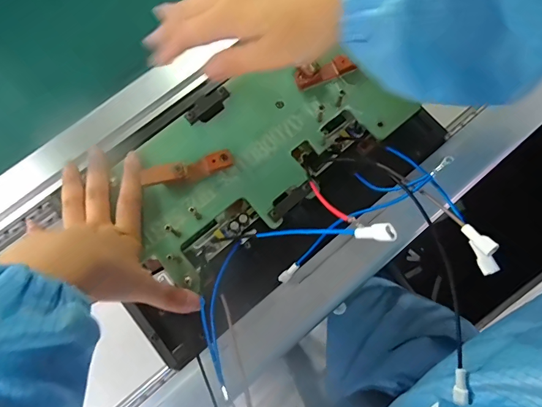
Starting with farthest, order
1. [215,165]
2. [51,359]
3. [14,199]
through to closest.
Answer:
[14,199], [215,165], [51,359]

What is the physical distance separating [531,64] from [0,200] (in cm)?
71.9

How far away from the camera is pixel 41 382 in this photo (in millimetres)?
172

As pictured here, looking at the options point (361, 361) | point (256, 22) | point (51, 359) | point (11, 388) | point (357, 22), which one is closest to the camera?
point (11, 388)

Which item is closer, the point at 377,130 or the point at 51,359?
the point at 51,359

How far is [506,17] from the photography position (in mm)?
216

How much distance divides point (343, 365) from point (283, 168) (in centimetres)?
28.0

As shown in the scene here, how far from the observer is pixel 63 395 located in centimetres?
17.7

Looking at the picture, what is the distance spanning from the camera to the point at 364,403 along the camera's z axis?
1.368 feet

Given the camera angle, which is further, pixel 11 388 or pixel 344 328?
pixel 344 328

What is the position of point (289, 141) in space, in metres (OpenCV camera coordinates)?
(0.016, -0.055, 0.337)

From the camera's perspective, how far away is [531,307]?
0.275m

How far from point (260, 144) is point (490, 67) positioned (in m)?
0.181

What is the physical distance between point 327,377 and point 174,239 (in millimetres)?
277

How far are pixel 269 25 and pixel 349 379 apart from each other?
1.284 ft

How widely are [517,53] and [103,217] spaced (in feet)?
1.037

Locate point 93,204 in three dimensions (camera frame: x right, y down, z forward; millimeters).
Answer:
(-146, 1, 314)

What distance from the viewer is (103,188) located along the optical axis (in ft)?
1.068

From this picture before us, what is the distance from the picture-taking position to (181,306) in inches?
11.57

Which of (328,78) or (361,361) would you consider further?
(361,361)

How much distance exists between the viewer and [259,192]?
0.327 meters

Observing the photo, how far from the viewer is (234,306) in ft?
1.130

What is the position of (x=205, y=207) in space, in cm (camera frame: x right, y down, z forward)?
(-5.6, 0.3, 32.6)
